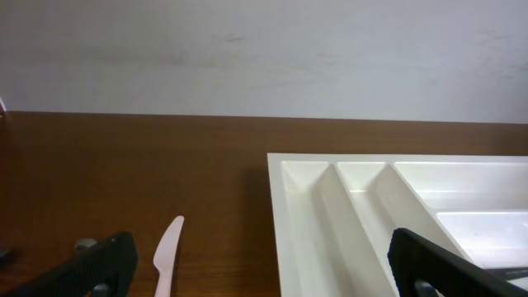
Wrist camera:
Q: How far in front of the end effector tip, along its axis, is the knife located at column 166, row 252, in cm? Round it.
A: 13 cm.
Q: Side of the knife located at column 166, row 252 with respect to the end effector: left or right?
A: Left.
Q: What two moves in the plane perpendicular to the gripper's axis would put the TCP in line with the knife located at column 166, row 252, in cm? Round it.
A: Left 10 cm and down 15 cm.
